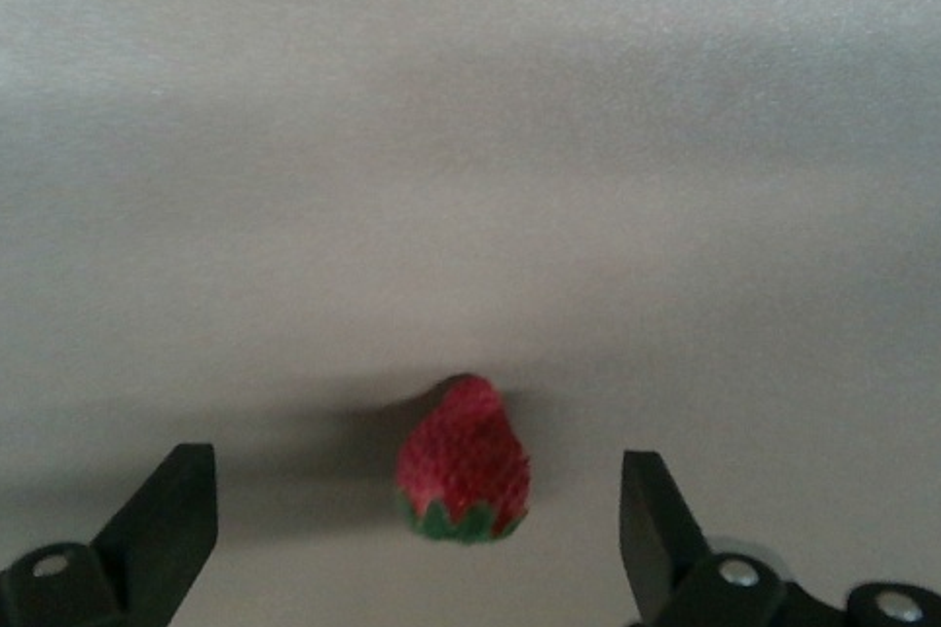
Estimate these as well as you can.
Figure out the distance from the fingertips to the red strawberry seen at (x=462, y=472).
1.3 centimetres
